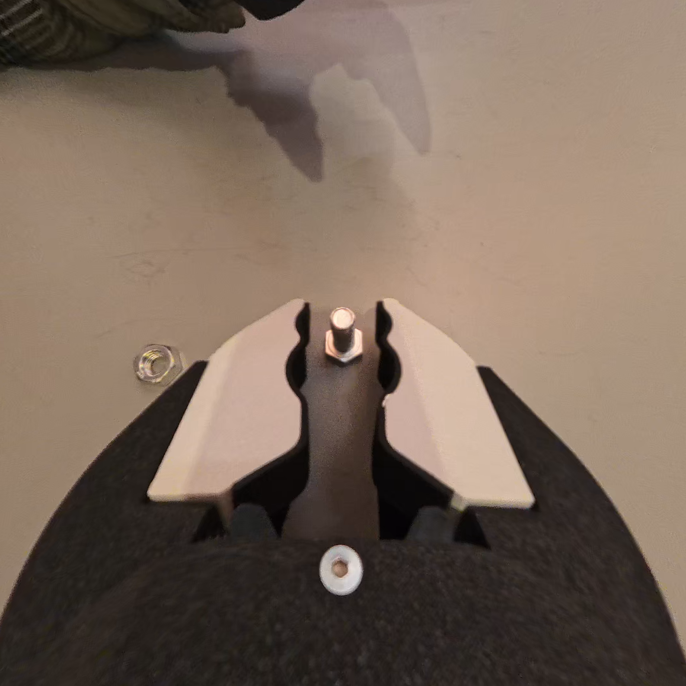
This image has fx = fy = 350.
Of the surface at column 270, row 186 and the surface at column 526, row 377, the one nearer the lens is the surface at column 526, row 377.
The distance between the camera and the surface at column 348, row 411 comes out to 15.4cm.
Along the camera's viewing axis, the surface at column 150, row 346 is 16.0cm out.
